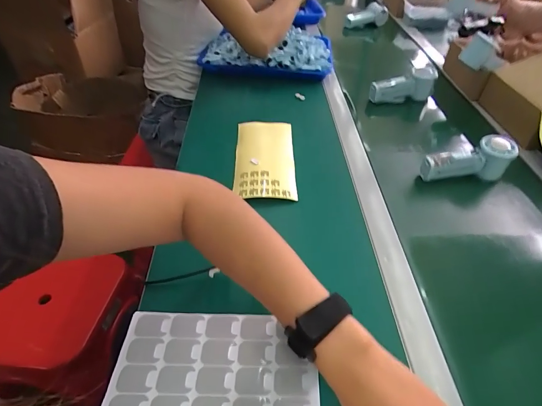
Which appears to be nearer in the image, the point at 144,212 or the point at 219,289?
the point at 144,212

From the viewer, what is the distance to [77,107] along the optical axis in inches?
54.96

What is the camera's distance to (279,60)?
2.621ft

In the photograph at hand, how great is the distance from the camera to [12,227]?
217 mm

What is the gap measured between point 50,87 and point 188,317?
1.443 metres

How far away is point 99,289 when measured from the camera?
752 mm

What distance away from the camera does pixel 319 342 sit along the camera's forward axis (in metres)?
0.261

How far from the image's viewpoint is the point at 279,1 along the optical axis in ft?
2.638

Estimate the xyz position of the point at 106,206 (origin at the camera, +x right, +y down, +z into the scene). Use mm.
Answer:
(-132, 3, 271)

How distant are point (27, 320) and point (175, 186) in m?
0.618

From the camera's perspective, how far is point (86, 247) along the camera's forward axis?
27.5 cm

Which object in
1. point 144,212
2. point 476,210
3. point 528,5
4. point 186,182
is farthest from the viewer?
point 528,5

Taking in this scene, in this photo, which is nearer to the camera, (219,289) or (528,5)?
(219,289)

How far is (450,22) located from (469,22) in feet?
0.199

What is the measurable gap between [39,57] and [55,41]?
3.62 inches

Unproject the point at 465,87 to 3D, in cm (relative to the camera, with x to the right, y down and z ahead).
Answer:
(47.3, -28.0, 77.7)

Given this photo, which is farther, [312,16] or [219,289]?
[312,16]

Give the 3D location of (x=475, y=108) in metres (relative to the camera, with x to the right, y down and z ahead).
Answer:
(0.507, -0.233, 0.788)

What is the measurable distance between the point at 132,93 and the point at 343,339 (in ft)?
4.415

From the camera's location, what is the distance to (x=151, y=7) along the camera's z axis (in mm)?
754

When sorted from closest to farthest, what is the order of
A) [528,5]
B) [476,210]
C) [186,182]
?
[186,182]
[476,210]
[528,5]

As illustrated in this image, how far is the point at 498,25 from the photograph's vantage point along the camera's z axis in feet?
3.692

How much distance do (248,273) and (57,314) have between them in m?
0.620
